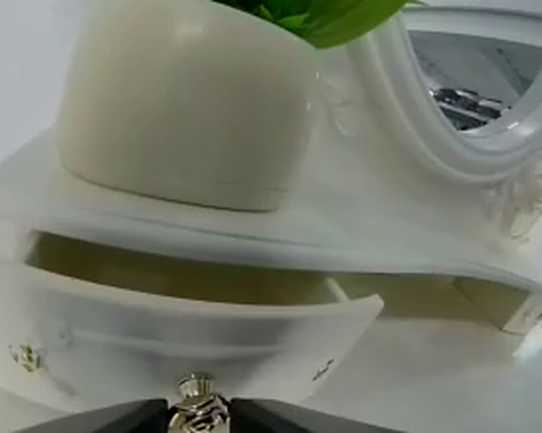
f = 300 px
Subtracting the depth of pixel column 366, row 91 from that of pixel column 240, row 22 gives -15.1 centimetres.
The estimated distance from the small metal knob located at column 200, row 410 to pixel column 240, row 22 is 14.4 centimetres.
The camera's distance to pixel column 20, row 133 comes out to 18.5 centimetres.
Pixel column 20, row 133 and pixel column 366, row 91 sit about 28.8 centimetres from each other.
